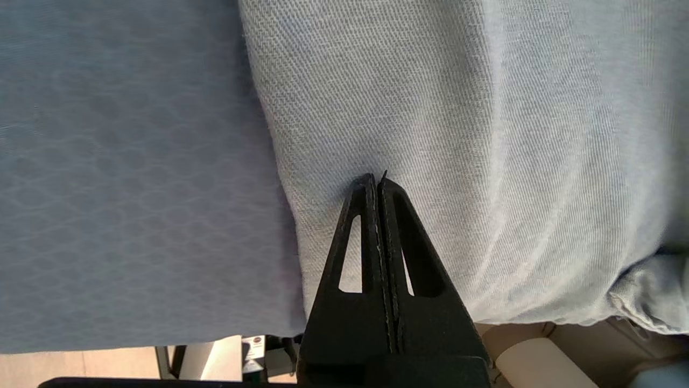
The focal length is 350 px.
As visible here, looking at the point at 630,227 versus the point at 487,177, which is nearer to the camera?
the point at 487,177

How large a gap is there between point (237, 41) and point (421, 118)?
2.42 inches

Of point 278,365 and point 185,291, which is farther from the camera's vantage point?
point 278,365

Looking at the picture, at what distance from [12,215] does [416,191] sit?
5.19 inches

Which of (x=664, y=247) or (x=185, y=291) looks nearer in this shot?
(x=185, y=291)

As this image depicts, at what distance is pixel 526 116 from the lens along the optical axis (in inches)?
5.42

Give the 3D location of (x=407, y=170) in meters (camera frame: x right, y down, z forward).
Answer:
(0.022, -0.011, 0.127)

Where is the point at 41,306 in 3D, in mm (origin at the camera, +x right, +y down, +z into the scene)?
(-116, 41, 132)

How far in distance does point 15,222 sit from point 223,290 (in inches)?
2.80

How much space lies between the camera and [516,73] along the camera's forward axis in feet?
0.405

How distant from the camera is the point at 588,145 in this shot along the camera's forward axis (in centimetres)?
16.5

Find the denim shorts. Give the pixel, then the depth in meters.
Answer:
(457,135), 0.124 meters

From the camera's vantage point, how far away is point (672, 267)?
249 mm

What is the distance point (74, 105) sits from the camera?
0.092m

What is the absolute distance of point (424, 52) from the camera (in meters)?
0.103

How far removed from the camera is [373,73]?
10.2cm

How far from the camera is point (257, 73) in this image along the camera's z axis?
9.2 cm

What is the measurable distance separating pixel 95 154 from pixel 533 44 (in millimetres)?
145
